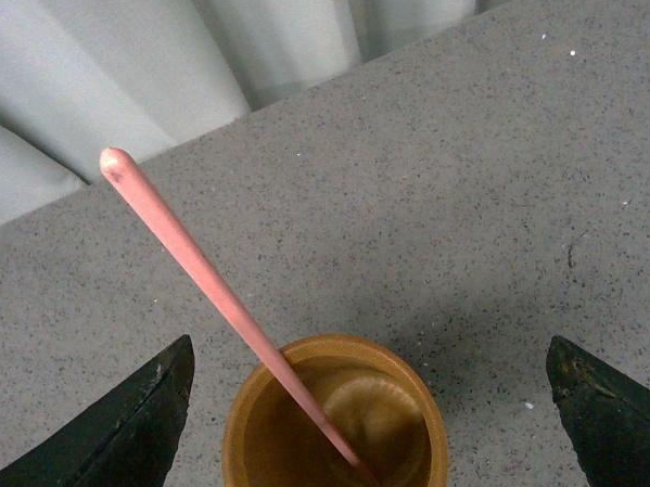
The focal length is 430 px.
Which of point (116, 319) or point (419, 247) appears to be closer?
point (419, 247)

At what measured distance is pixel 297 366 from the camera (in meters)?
0.175

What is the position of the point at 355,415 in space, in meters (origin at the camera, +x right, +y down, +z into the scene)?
(0.018, 0.100, 0.247)

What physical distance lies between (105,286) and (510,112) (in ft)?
1.152

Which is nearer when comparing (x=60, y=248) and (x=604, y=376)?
(x=604, y=376)

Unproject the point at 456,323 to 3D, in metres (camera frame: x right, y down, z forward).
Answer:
(0.086, 0.053, 0.281)

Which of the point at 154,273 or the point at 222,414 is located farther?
the point at 154,273

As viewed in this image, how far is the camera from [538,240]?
0.289 metres

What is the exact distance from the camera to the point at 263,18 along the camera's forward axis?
0.340 metres

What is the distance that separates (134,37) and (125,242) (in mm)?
163

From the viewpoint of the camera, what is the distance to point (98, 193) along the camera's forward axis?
393 millimetres

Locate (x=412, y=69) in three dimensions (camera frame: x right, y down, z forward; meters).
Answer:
(0.074, -0.146, 0.364)

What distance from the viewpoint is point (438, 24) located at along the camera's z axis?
1.298 feet

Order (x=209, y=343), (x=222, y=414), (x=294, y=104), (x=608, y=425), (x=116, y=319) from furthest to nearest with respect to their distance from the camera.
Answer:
(x=294, y=104) > (x=116, y=319) > (x=209, y=343) > (x=222, y=414) > (x=608, y=425)

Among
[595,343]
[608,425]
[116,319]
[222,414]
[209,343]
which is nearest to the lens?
[608,425]

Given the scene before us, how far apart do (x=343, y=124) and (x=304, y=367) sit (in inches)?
9.24

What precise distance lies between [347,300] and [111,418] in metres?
0.239

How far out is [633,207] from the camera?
0.926 ft

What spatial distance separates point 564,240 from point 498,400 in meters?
0.114

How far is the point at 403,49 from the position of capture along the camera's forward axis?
0.374 m

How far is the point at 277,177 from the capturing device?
354 millimetres

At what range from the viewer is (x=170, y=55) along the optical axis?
1.029ft

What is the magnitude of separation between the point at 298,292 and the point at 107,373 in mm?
161
